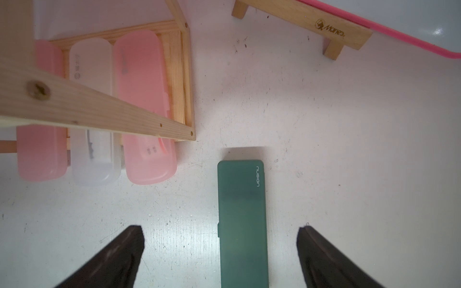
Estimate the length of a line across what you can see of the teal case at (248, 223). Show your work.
Actual size: about 7.1 cm
Endpoints: (217, 225), (266, 223)
Size in the image = sqrt((266 - 217)^2 + (225 - 223)^2) = 49 px
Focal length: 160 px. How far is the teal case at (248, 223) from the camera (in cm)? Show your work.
Distance from the camera = focal length * actual size / size in the image = 160 * 7.1 / 49 = 23.2 cm
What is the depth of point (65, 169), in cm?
28.4
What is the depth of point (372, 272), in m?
0.234
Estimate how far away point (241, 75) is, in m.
0.265
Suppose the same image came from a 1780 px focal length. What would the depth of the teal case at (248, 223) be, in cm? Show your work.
Distance from the camera = focal length * actual size / size in the image = 1780 * 7.1 / 49 = 257.9 cm
